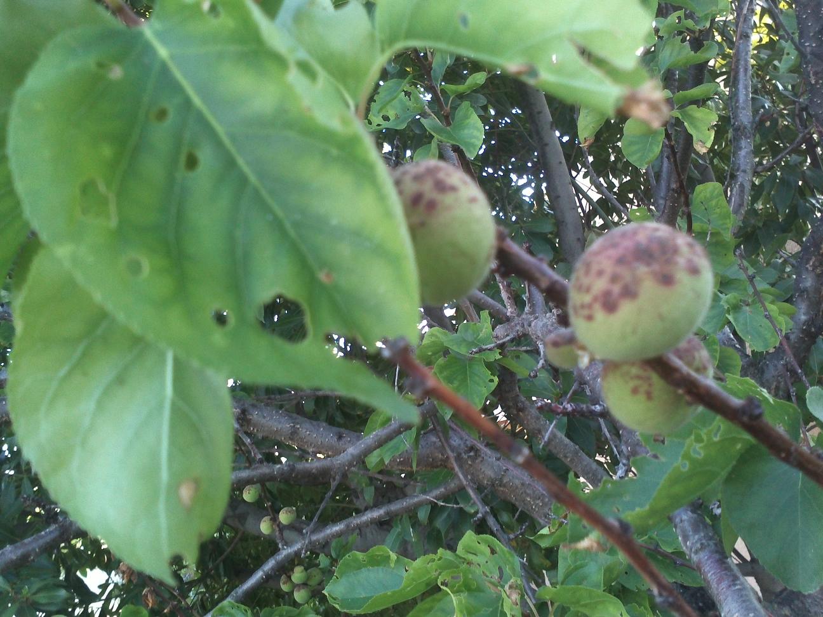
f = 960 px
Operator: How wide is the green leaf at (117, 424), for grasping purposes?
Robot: 45 millimeters
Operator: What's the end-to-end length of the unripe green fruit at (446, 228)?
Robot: 31 millimeters
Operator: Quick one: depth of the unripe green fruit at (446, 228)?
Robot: 210 millimeters
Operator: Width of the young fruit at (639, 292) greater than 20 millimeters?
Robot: Yes
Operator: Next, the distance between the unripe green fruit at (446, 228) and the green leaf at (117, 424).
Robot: 86 millimeters
